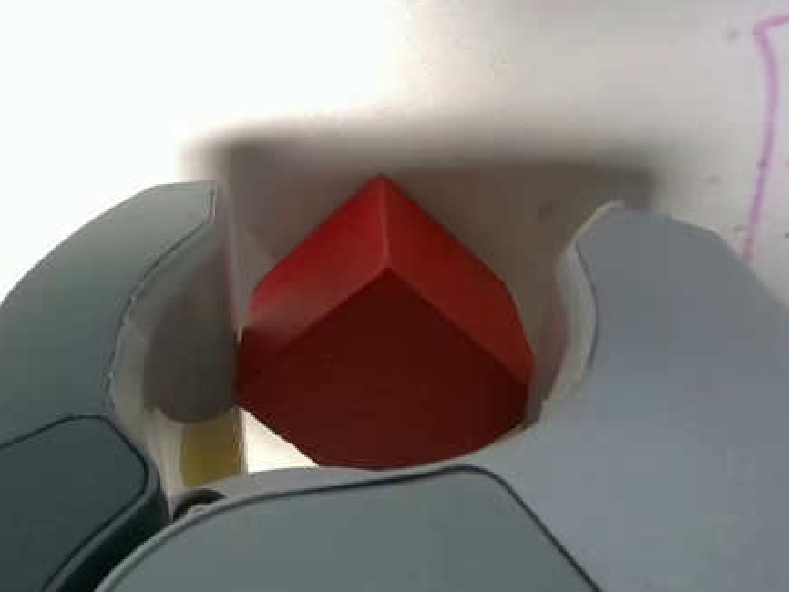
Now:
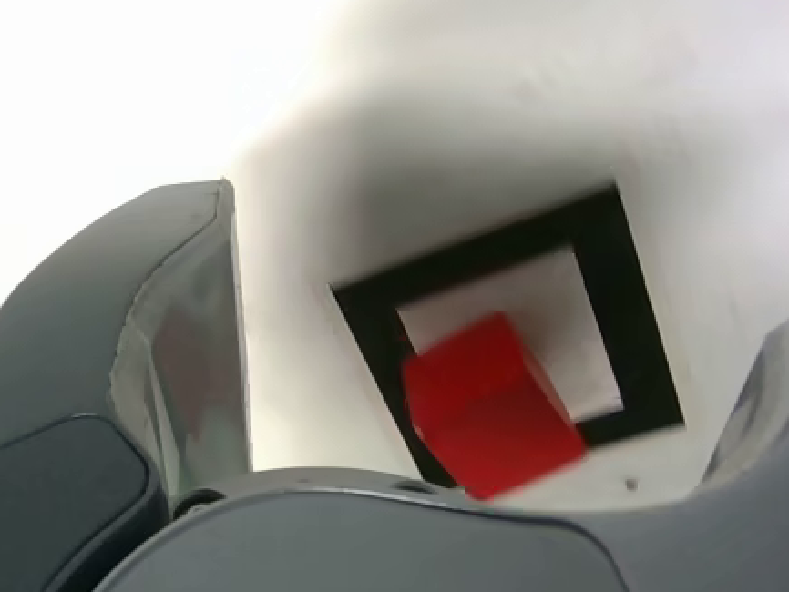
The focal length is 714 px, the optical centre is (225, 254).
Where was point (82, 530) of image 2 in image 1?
on the gripper
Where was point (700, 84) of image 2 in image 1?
out of view
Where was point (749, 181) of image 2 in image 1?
out of view
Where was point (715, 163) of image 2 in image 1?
out of view
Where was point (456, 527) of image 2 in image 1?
on the gripper
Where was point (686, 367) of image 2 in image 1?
out of view
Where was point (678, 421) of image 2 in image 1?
out of view
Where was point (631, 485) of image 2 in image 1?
out of view
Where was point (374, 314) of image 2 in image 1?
out of view
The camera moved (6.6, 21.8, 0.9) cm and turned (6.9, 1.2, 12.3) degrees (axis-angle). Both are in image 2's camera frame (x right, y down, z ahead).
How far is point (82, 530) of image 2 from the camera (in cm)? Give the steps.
Match in image 1: it moves with the camera, so can't triangulate
Depth ≈ 6.4 cm
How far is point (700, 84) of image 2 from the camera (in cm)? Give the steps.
Match in image 1: out of view, so can't triangulate
Depth ≈ 20.8 cm
